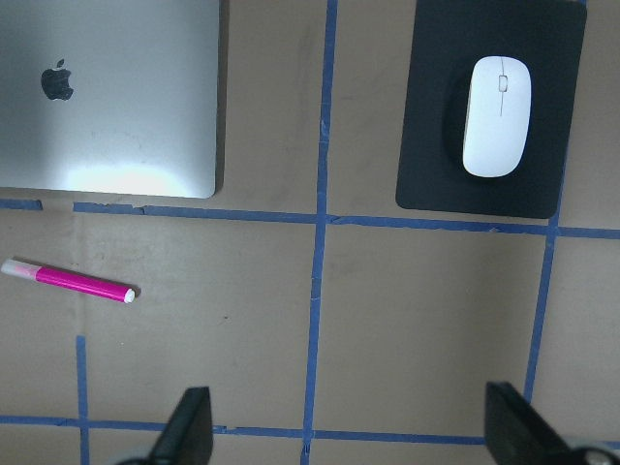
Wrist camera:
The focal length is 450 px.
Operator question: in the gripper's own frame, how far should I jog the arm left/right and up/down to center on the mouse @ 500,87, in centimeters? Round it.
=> Right by 16 centimeters; up by 16 centimeters
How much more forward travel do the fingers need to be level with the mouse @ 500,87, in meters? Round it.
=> 0.28 meters
